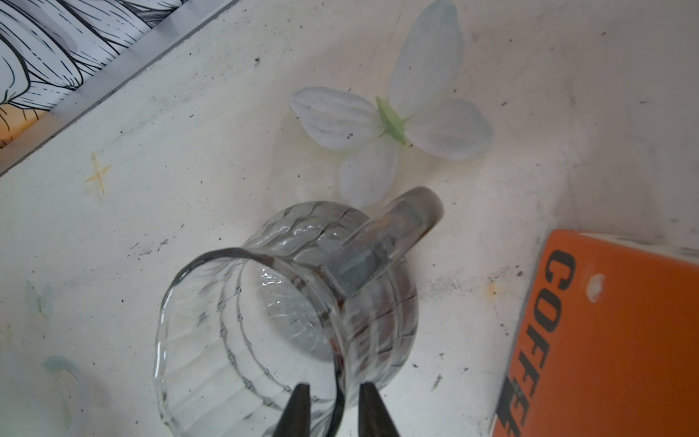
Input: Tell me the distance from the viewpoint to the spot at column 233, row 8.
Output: 21 cm
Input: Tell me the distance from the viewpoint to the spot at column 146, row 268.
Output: 23 cm
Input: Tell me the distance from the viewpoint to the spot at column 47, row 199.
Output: 27 cm
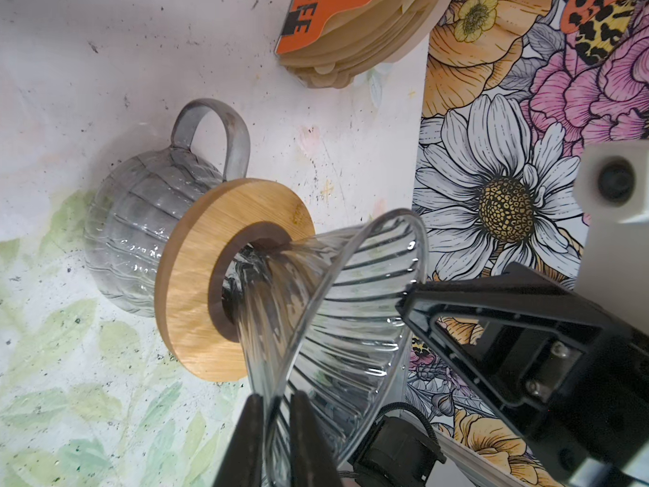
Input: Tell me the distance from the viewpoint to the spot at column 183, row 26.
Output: 20 cm
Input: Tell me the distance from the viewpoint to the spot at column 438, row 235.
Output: 66 cm
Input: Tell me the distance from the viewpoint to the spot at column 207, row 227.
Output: 13 cm
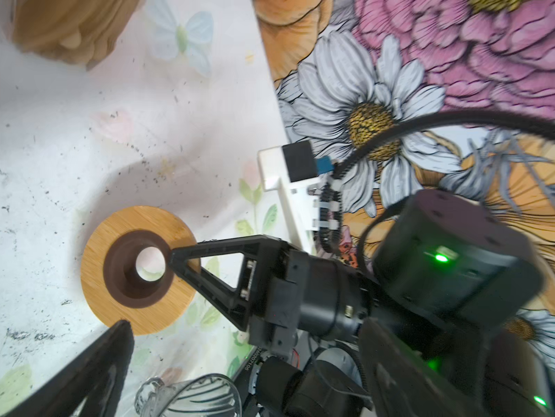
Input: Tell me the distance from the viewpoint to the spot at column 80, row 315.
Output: 19 cm
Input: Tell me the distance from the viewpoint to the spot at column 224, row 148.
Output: 32 cm
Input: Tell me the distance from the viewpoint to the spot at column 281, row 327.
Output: 15 cm
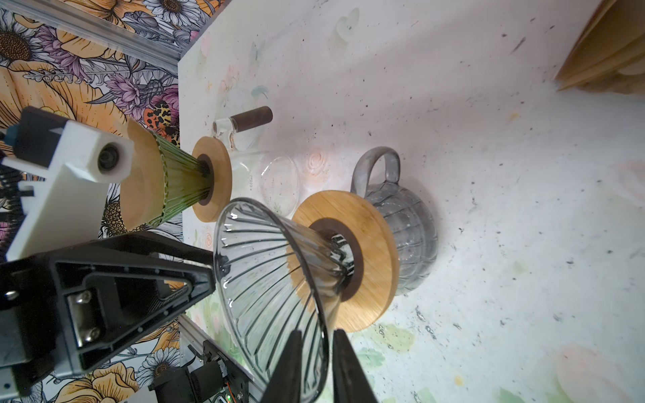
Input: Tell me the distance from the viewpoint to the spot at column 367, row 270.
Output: 15 cm
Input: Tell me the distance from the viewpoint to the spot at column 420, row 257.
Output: 19 cm
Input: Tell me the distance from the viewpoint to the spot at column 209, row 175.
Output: 27 cm
